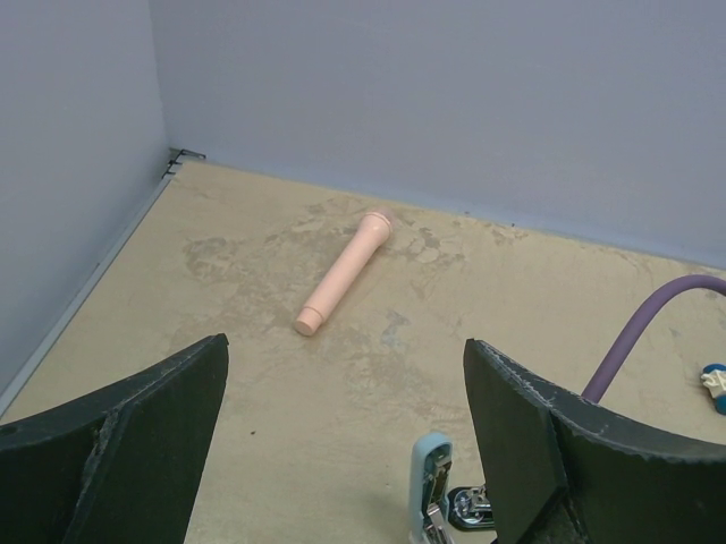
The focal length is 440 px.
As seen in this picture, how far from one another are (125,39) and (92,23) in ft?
0.23

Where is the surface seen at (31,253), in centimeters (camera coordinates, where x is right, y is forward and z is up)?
(-34.5, 44.4, 2.3)

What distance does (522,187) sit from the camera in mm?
727

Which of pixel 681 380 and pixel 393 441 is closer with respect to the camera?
pixel 393 441

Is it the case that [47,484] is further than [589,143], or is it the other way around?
[589,143]

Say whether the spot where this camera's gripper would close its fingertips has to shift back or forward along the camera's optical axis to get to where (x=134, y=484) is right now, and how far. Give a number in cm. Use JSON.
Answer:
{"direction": "back", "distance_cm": 6.1}

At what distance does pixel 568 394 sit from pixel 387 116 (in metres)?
0.62

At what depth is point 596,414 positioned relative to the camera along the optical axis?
86 mm

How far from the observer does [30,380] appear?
0.41 metres

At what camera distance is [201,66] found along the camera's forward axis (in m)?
0.63

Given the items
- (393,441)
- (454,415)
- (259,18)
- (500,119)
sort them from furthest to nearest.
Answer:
1. (500,119)
2. (259,18)
3. (454,415)
4. (393,441)

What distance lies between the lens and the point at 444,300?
588mm

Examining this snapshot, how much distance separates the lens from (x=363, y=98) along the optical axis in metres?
0.64

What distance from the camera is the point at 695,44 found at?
0.56 meters

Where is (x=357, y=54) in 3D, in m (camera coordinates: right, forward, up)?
(-0.017, 0.603, 0.303)

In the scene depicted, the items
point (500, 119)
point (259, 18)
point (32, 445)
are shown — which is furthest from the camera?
point (500, 119)

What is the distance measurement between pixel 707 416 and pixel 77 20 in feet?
2.76

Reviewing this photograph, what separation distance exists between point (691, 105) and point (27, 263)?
848 mm

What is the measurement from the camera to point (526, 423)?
93 mm

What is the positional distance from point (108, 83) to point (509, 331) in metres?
0.58

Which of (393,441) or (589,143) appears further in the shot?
(589,143)

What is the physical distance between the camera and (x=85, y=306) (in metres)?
0.48

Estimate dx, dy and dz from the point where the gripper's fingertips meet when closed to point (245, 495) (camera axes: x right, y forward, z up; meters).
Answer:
(-0.099, 0.228, -0.165)

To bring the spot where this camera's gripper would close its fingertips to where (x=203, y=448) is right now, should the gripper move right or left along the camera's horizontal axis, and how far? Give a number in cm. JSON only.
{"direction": "left", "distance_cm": 3.9}

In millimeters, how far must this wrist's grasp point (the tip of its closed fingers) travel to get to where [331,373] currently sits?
341

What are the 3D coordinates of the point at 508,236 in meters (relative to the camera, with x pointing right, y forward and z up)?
(0.225, 0.718, 0.064)

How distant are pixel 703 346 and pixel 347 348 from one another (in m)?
0.52
